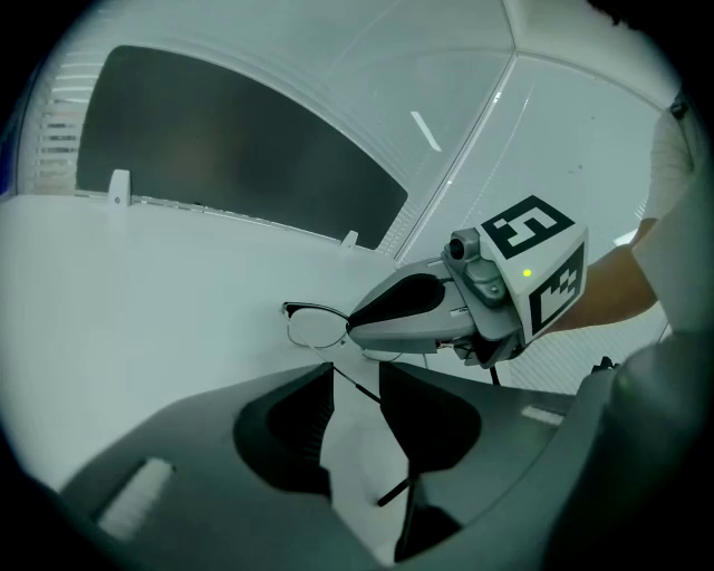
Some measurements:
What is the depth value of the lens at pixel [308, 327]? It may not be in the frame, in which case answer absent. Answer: I'd say 18.1 centimetres.
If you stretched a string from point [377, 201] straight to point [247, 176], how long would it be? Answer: 36.3 centimetres or so.
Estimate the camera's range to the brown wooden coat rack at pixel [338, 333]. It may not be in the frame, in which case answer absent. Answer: absent
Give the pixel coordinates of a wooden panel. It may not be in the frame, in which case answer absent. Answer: absent
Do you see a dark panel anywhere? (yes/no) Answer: Yes
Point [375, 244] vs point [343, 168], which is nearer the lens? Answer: It looks like point [343, 168] is nearer.
